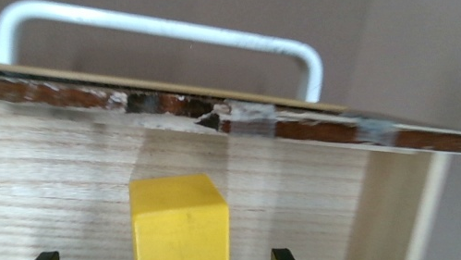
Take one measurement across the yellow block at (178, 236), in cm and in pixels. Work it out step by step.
Actual size ~ 4.1 cm
Endpoints: (133, 240), (229, 232)
Size in the image = sqrt((229 - 133)**2 + (240 - 232)**2) = 96 px
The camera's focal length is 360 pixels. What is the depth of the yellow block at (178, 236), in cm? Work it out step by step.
Depth = focal length * actual size / size in the image = 360 * 4.1 / 96 = 15.4 cm
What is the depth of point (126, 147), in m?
0.211
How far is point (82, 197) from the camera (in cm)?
21.4
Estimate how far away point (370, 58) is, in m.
0.346
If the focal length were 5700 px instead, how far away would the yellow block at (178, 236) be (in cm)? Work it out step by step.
Depth = focal length * actual size / size in the image = 5700 * 4.1 / 96 = 243.4 cm
